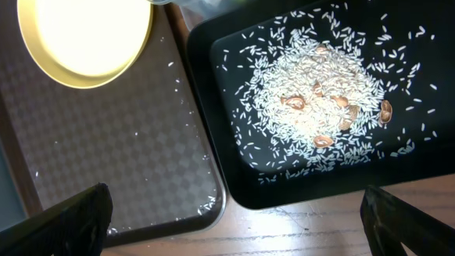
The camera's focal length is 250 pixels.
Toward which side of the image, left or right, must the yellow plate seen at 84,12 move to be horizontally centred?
right

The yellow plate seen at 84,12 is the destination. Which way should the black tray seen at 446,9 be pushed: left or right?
left

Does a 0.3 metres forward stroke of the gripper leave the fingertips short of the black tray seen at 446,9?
no

